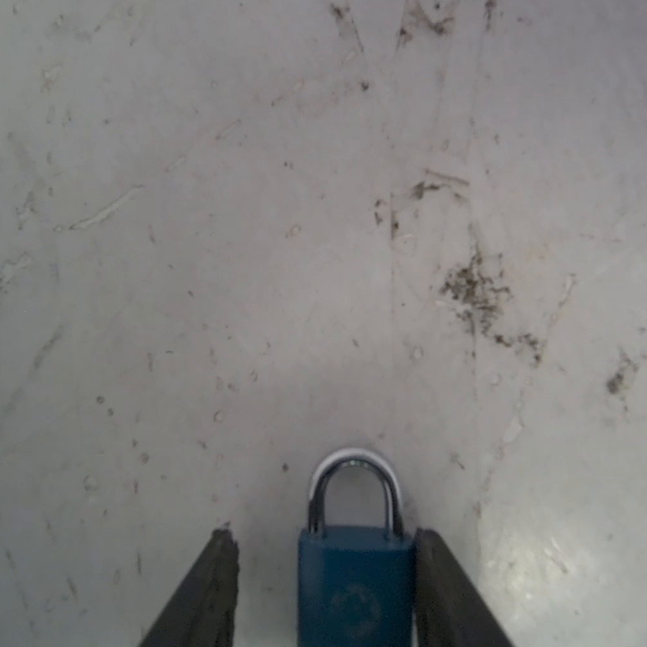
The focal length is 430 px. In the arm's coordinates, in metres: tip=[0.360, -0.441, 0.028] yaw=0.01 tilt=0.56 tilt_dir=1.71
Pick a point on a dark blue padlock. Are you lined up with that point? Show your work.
Dark blue padlock: pixel (354, 562)
Going straight down, the gripper lands at: (324, 562)
Error right in the image ≈ 0.007 m
Error up in the image ≈ 0.002 m
Image right, in the arm's axes = (cos(yaw), sin(yaw)) = (cos(0.01), sin(0.01)) = (1.000, 0.010)
Image up, in the arm's axes = (-sin(yaw), cos(yaw)) = (-0.010, 1.000)
Move = error right × image right + error up × image up = 0.007 × (1.000, 0.010) + 0.002 × (-0.010, 1.000) = (0.007, 0.002) m
Target = tip + move = (0.360, -0.441) + (0.007, 0.002) = (0.367, -0.439) m
Length of the move = √(0.007² + 0.002²) = 0.007 m
Lined up (within 0.02 m)? 0.007 < 0.02, so yes
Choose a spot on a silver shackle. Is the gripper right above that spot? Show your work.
Silver shackle: pixel (354, 455)
Going straight down, the gripper lands at: (324, 562)
Error right in the image ≈ 0.007 m
Error up in the image ≈ 0.021 m
Image right, in the arm's axes = (cos(yaw), sin(yaw)) = (cos(0.01), sin(0.01)) = (1.000, 0.010)
Image up, in the arm's axes = (-sin(yaw), cos(yaw)) = (-0.010, 1.000)
Move = error right × image right + error up × image up = 0.007 × (1.000, 0.010) + 0.021 × (-0.010, 1.000) = (0.007, 0.021) m
Target = tip + move = (0.360, -0.441) + (0.007, 0.021) = (0.367, -0.420) m
Length of the move = √(0.007² + 0.021²) = 0.022 m
Lined up (within 0.02 m)? 0.022 ≥ 0.02, so no
